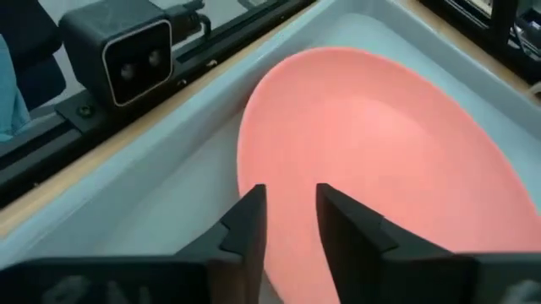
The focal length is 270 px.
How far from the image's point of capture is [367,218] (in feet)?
0.25

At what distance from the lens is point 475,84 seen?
0.33m

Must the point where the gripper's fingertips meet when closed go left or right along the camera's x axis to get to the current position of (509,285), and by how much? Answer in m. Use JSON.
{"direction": "right", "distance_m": 0.020}

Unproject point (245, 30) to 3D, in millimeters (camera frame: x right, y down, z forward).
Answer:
(-22, -108, 243)

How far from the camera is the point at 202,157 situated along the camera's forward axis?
0.565 ft

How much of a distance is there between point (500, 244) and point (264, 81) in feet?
0.73

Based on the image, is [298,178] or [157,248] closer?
[157,248]

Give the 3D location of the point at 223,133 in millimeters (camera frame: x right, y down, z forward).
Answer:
(-32, -13, 187)

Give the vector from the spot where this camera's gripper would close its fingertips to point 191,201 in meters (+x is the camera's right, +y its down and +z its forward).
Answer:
(-0.056, 0.010, 0.050)

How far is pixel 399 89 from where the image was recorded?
27.0 centimetres

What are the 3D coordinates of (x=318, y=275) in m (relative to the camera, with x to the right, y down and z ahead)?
(0.027, 0.069, 0.153)

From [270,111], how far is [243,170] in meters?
0.06

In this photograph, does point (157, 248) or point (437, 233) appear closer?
point (157, 248)

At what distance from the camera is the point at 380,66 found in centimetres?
26.6

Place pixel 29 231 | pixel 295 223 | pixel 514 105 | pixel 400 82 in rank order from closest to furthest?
pixel 29 231 < pixel 295 223 < pixel 400 82 < pixel 514 105

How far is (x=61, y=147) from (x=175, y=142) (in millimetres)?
58

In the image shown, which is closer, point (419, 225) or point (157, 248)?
point (157, 248)

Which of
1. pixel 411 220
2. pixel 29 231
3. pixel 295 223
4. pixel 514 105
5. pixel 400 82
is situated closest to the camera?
pixel 29 231

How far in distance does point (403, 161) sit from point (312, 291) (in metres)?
0.15

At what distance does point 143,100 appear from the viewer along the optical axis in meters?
0.17

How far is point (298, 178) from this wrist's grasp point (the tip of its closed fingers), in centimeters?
8.3

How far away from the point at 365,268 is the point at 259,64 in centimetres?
17.7

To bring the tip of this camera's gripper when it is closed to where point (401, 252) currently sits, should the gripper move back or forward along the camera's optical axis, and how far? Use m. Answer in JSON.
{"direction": "back", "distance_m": 0.050}

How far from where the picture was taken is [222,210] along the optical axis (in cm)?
16.3

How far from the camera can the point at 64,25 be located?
0.12m

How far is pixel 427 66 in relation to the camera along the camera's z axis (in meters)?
0.33

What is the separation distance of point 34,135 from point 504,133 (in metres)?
0.43
